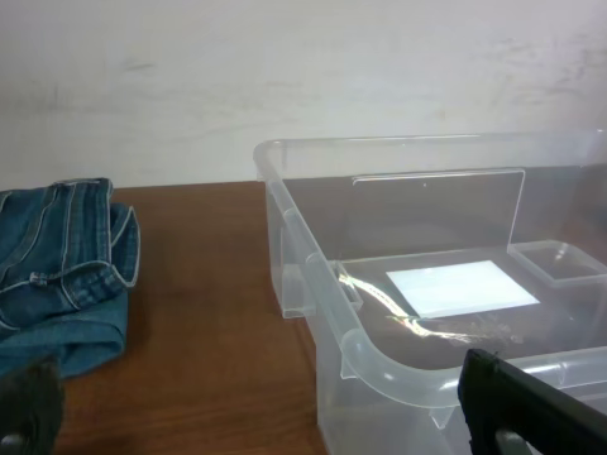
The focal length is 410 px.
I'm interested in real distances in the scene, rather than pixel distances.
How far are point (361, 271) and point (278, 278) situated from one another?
9.4cm

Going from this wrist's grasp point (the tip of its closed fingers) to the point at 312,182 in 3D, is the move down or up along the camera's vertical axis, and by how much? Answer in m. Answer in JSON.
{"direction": "up", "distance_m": 0.076}

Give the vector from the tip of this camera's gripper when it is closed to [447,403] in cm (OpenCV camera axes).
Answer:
(5.9, 2.7, 5.2)

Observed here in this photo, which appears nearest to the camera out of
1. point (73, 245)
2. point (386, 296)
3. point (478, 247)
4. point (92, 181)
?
point (73, 245)

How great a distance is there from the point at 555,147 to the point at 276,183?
32.0 centimetres

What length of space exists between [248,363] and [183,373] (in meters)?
0.05

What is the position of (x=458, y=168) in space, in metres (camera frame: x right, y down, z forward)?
(0.154, -0.059, 0.429)

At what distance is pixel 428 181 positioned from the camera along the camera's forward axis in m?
0.43

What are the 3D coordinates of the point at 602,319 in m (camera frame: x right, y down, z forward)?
(0.268, 0.083, 0.394)

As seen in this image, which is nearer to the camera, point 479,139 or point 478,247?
point 479,139

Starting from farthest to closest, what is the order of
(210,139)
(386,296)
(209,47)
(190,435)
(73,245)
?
(210,139) → (209,47) → (386,296) → (73,245) → (190,435)

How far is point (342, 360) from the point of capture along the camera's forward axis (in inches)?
6.70

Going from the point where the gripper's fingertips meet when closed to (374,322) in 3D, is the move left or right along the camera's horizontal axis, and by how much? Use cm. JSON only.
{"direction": "right", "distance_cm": 7.2}

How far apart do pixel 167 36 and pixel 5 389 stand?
53.3 cm

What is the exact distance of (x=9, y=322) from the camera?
10.33 inches

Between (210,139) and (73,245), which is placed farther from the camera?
(210,139)

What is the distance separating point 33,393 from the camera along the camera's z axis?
0.258ft

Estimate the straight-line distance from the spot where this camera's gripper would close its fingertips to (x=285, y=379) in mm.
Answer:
227

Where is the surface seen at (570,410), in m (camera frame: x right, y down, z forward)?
(0.043, 0.029, 0.069)

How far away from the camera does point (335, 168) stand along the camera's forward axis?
39.3 cm

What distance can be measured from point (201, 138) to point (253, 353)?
363 mm

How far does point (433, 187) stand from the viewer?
43.2 cm

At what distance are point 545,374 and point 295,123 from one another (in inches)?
20.09

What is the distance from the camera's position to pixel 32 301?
0.27 meters

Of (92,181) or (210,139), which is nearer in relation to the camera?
(92,181)

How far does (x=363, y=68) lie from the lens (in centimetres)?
59.8

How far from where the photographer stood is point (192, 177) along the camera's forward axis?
611mm
